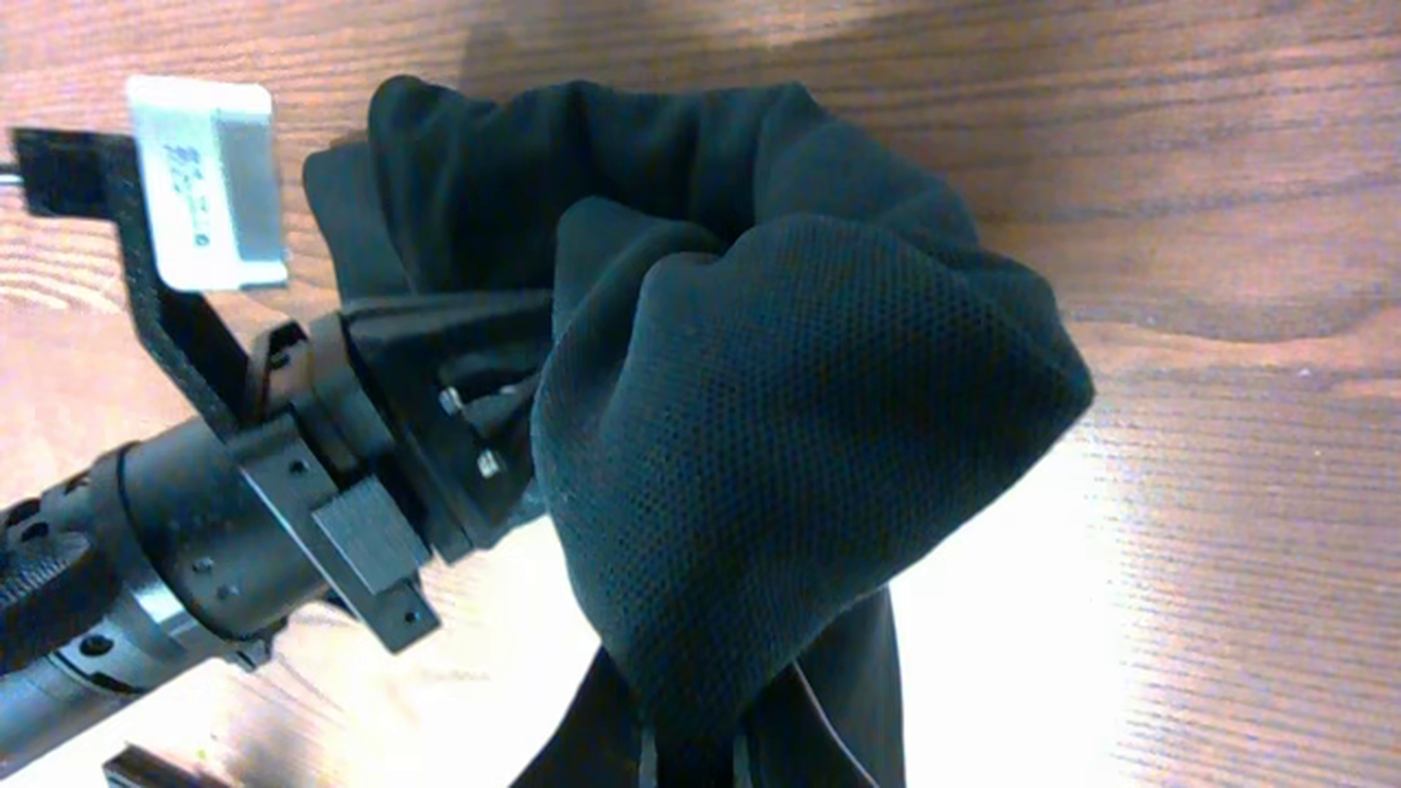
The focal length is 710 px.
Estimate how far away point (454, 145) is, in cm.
24.2
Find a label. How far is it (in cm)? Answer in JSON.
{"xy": [202, 121], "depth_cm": 14.1}
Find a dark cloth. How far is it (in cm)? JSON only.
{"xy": [815, 379], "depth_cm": 8.6}
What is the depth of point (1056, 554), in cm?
23.3
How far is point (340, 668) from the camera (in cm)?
43.6
